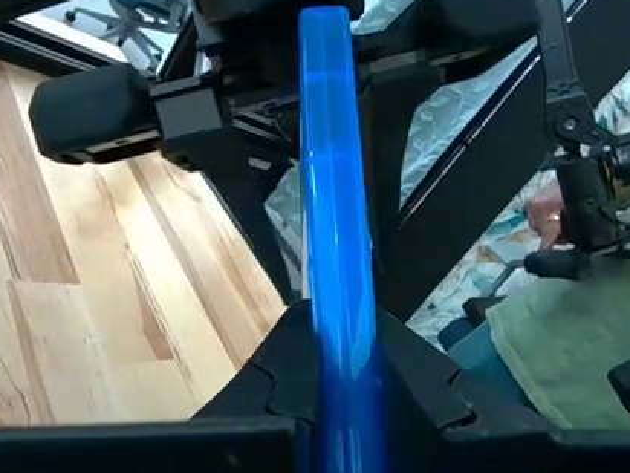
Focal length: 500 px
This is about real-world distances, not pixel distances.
Now find how far pixel column 379, row 120 is from pixel column 483, row 169. 2.067 m.
Now find how far pixel column 139, row 276 is from pixel column 496, row 251. 1.872 m.
Now find how far pixel column 600, row 63 is from pixel column 107, row 332. 1.773 m.
Please tell me the depth of pixel column 107, row 332 as seen from the camera. 0.295 m.
does pixel column 179, row 132 sit further than 0.4 m away from the lens
Answer yes or no. No.
